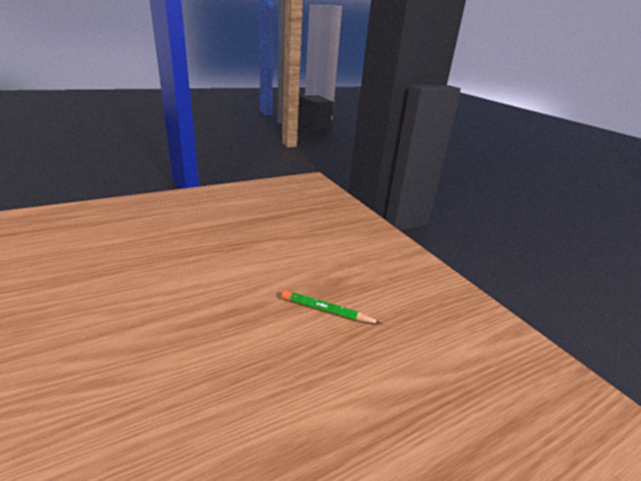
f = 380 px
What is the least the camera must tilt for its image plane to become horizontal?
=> 60 deg
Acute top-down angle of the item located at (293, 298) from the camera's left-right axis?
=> 20 deg
